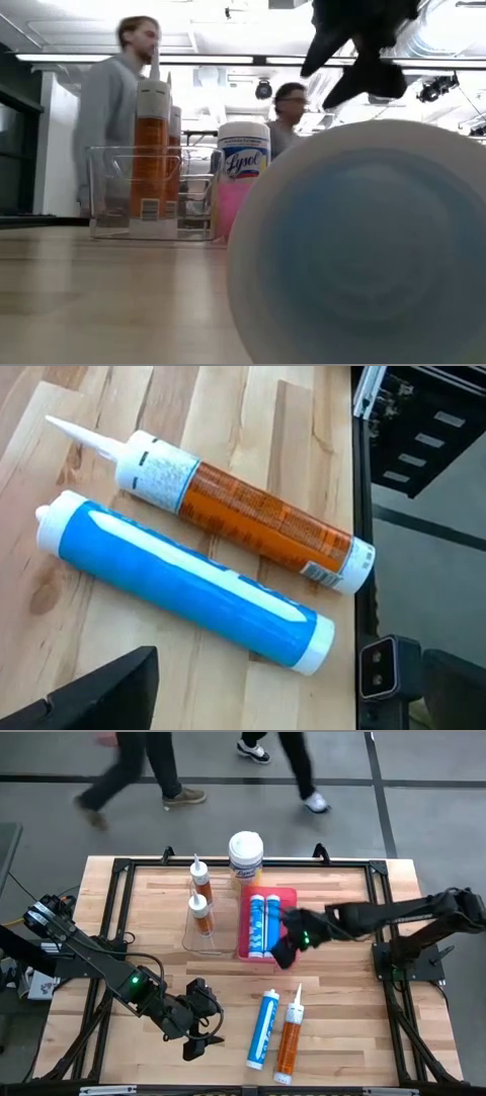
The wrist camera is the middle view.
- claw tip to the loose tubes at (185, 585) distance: 19.4 centimeters
